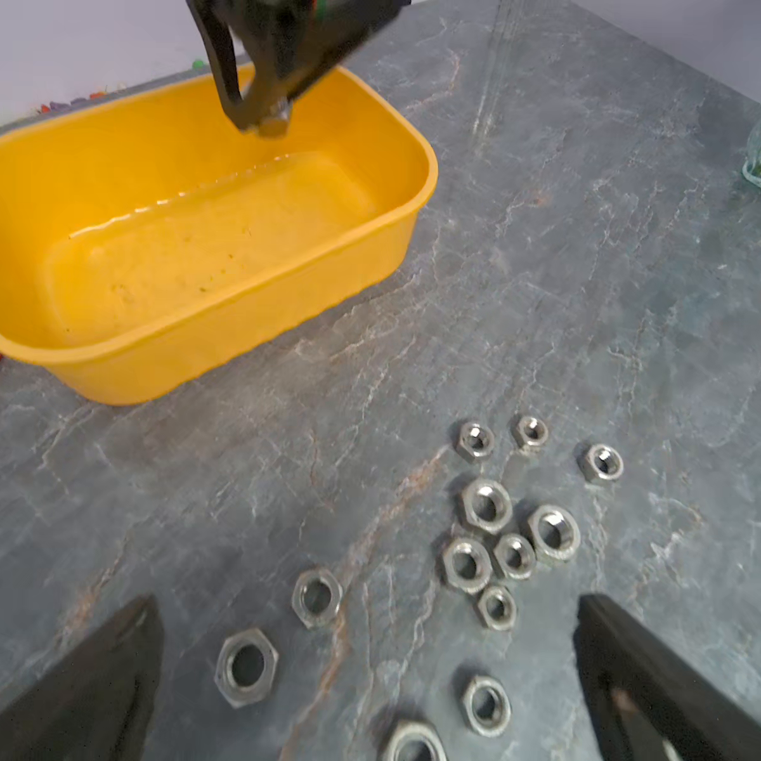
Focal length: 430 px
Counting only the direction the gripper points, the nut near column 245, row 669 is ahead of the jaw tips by 4.7 centimeters.
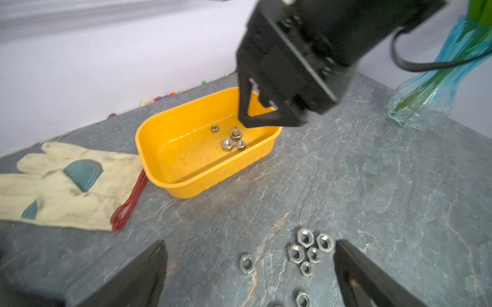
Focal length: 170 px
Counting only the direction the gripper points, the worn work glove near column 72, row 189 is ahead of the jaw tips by 16.5 centimeters.
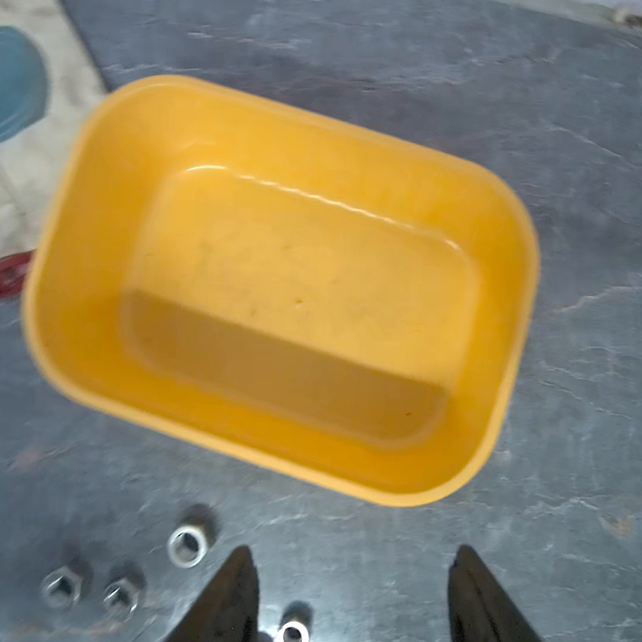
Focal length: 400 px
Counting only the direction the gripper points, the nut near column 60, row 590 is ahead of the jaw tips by 9.5 centimeters.
